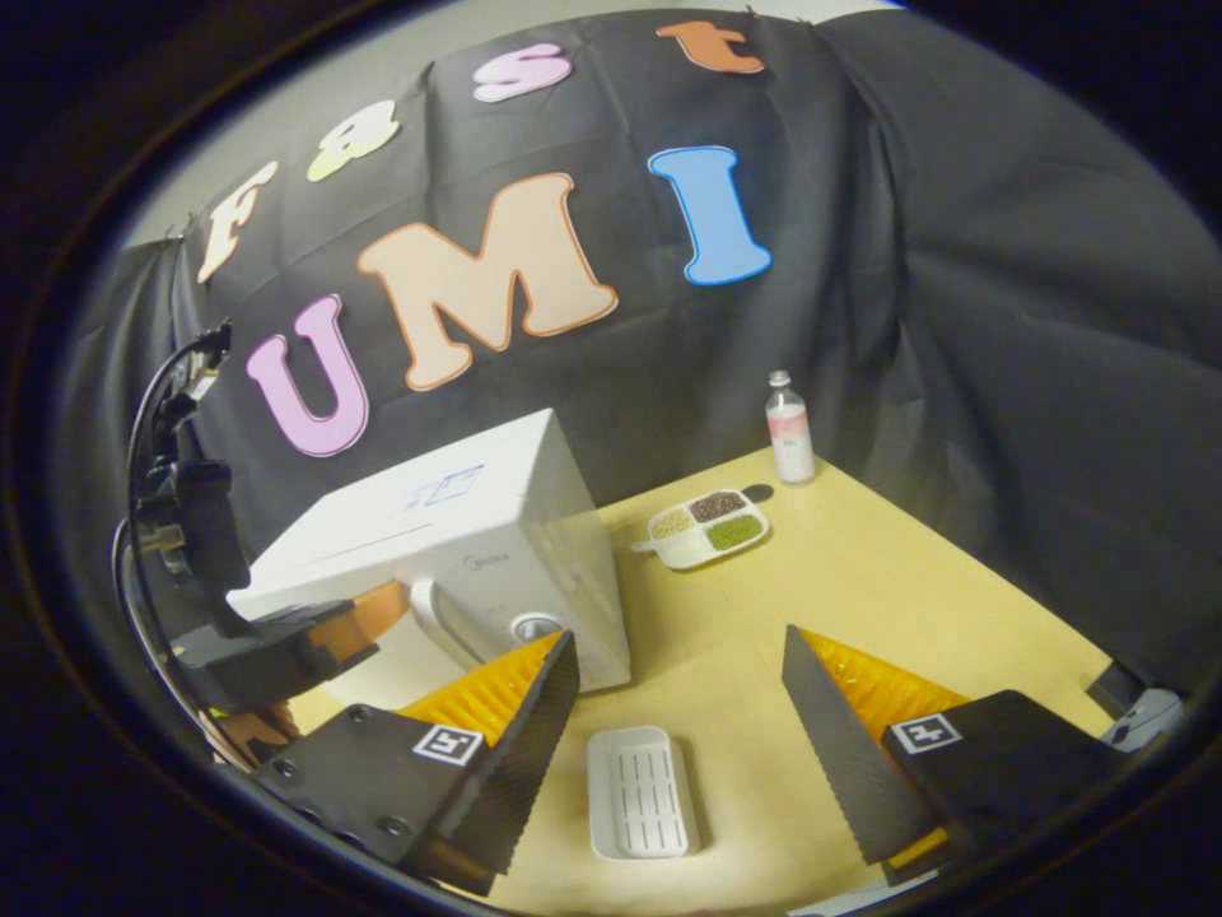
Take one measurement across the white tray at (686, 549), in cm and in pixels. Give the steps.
Actual size: about 17.8 cm
Edge pixels: (641, 552), (758, 509)
Size in the image = sqrt((758 - 641)^2 + (552 - 509)^2) = 125 px
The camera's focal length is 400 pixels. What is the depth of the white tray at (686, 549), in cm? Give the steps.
Distance from the camera = focal length * actual size / size in the image = 400 * 17.8 / 125 = 57.0 cm
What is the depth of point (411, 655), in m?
0.260
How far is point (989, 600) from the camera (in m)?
0.295
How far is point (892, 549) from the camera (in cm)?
41.8
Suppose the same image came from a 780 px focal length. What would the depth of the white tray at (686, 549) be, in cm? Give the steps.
Distance from the camera = focal length * actual size / size in the image = 780 * 17.8 / 125 = 111.1 cm
